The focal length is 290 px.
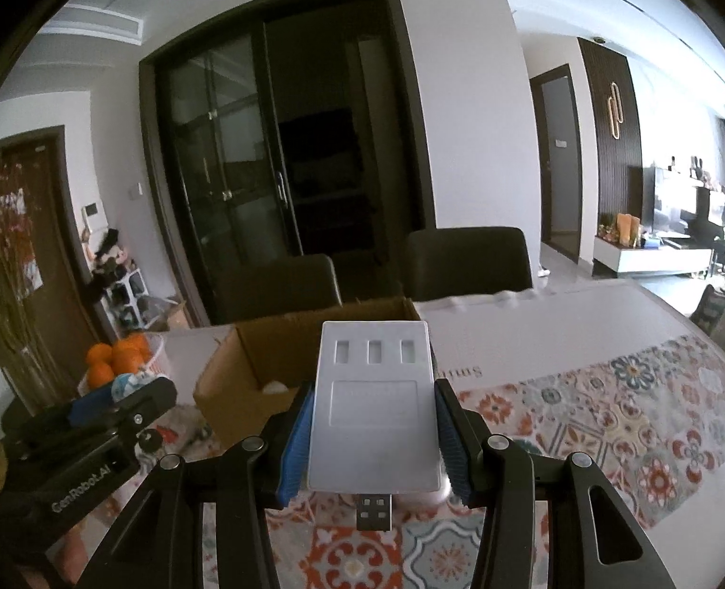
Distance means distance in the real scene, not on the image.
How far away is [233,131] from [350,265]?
1075 mm

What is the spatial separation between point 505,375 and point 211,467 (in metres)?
0.430

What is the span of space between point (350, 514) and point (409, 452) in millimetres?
238

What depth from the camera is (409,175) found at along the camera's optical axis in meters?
1.484

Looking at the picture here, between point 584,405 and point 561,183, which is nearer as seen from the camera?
point 584,405

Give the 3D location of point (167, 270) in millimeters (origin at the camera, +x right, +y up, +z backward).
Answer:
(-1239, 171, -1562)

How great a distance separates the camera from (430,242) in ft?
2.663

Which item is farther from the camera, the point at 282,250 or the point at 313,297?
the point at 282,250

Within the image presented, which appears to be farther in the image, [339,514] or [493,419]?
[493,419]

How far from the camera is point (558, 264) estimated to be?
2.476 meters

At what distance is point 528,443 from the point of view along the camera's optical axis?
280mm

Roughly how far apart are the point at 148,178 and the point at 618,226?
3.514 metres

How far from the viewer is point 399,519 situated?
0.764ft

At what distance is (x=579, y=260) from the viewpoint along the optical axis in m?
2.386

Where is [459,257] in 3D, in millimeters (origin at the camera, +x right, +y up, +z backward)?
(273, 106, -796)

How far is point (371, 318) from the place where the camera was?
1.178 feet

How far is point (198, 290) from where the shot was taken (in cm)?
171.3

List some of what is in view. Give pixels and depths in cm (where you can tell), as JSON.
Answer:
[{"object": "plug", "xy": [375, 511], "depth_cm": 8.6}, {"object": "white USB hub", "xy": [374, 403], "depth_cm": 10.4}, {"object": "patterned table runner", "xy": [630, 413]}]
